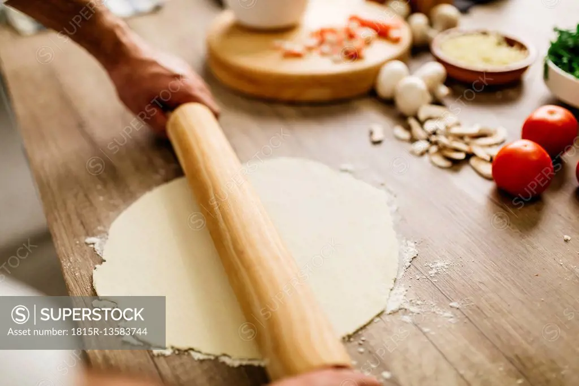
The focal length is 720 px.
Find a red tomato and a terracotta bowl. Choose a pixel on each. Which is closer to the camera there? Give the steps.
Red tomato: at (523, 168), depth ≈ 76.7 cm
Terracotta bowl: at (482, 71), depth ≈ 94.0 cm
Comparison: 76.7 < 94.0
Closer to the camera: red tomato
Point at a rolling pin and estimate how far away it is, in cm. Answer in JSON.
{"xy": [252, 251], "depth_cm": 65.9}
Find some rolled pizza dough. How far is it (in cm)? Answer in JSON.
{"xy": [304, 222], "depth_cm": 76.0}
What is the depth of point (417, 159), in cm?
85.3
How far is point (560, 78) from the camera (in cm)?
88.8
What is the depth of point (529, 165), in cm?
76.4
